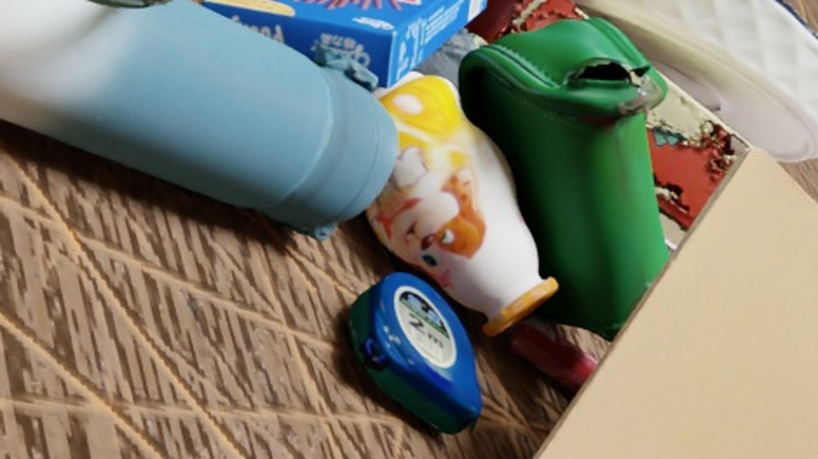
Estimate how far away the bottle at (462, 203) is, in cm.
65.9
